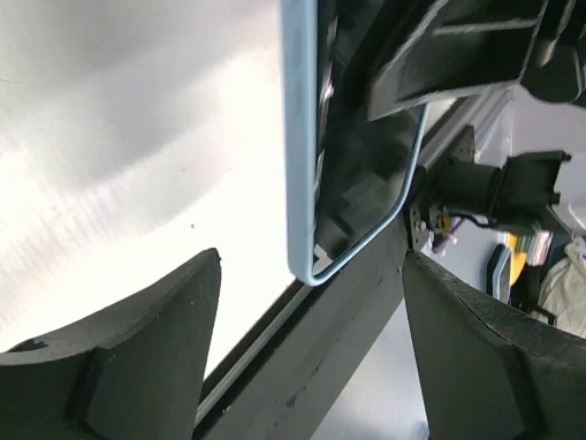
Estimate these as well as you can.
whats closer to the camera the spot at pixel (261, 152) or the spot at pixel (410, 317)
Tell me briefly.
The spot at pixel (410, 317).
which is deeper the spot at pixel (80, 273) or the spot at pixel (375, 66)
Tell me briefly.
I'd go with the spot at pixel (80, 273).
What's the range from the camera to the spot at pixel (379, 278)? Tell me briefly.
It's about 46.2 cm away.
In this image, which is closer: the spot at pixel (464, 411) or the spot at pixel (36, 285)? Tell me briefly.
Closer: the spot at pixel (464, 411)
How long would a straight line from the spot at pixel (36, 285) to the spot at pixel (464, 411) be? Tell me briefly.
Around 17.9 cm.
